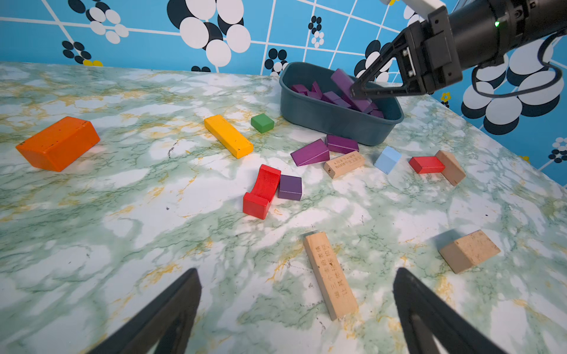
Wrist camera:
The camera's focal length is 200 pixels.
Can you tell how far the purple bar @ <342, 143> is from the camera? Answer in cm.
36.5 cm

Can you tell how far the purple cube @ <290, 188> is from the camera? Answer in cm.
26.5 cm

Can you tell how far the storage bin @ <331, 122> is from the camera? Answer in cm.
36.9 cm

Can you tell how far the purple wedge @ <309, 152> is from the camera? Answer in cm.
32.8 cm

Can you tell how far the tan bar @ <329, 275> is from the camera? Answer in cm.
20.1 cm

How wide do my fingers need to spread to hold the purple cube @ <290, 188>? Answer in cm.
3.2 cm

